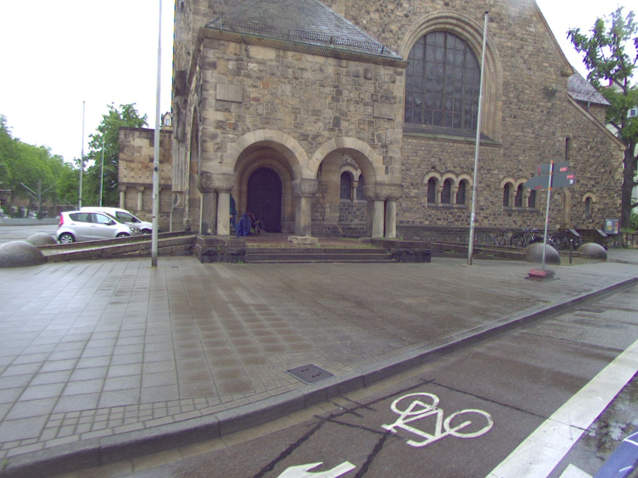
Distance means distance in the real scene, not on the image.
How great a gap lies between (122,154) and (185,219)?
1128cm

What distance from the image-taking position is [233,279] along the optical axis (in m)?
9.02

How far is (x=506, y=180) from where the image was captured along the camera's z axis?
2610 centimetres

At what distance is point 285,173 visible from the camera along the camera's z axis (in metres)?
19.9

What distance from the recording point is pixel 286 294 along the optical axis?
7.71 m

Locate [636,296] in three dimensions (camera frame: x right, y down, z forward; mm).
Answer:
(7110, 1235, 10203)

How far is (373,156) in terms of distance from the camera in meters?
14.9

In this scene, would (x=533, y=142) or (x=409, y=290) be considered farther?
(x=533, y=142)

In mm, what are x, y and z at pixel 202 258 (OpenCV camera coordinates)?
(-3115, 507, 11309)

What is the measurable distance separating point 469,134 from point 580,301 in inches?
715

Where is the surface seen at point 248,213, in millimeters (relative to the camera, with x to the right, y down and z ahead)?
(-3198, -1098, 19344)

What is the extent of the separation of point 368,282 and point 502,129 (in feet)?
66.9

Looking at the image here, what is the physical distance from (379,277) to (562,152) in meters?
22.7

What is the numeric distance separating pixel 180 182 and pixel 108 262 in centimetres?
973

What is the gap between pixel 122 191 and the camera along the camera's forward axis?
86.5 ft

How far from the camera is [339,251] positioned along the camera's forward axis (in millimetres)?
13392

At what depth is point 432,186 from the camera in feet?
81.4

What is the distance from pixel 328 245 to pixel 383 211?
8.35 feet

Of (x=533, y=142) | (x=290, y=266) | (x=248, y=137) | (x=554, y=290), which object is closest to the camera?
(x=554, y=290)

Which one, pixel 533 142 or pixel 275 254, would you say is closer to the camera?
pixel 275 254

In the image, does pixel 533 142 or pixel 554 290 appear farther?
pixel 533 142

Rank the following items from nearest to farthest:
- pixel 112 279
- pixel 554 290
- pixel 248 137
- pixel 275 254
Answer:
pixel 112 279
pixel 554 290
pixel 275 254
pixel 248 137

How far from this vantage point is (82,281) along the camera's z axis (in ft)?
26.5
